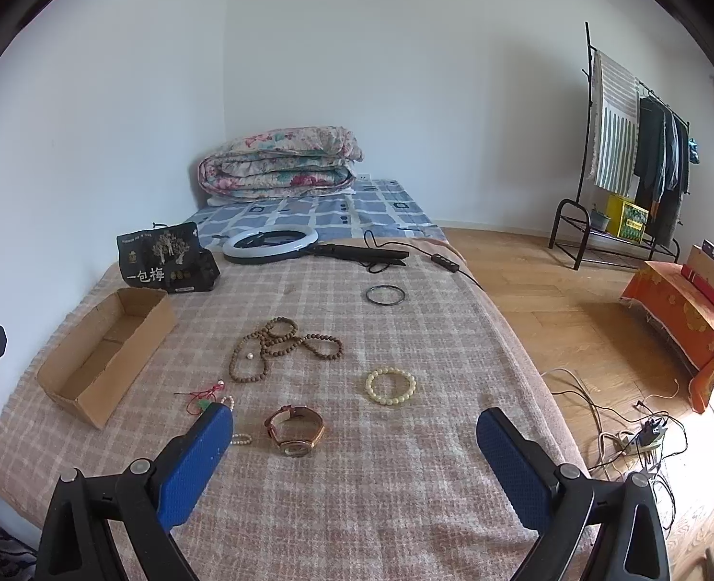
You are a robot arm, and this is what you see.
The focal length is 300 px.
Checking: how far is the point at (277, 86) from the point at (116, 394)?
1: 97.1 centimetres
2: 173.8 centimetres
2
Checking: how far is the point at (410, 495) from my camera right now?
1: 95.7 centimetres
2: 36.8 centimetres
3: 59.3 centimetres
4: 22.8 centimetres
4
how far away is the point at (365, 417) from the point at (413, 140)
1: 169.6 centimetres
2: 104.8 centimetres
1
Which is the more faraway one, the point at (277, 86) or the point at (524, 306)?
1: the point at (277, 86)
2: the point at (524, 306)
1
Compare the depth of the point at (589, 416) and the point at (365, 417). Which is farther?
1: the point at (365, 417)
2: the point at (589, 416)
2
